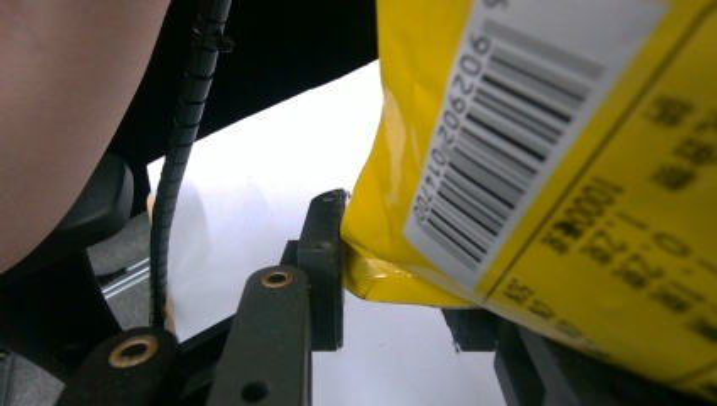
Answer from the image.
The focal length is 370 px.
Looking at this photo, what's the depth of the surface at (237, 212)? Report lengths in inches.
11.6 in.
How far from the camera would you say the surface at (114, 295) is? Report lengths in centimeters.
112.7 cm.
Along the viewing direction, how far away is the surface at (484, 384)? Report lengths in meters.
0.176 m.
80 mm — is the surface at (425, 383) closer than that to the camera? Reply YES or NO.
NO.
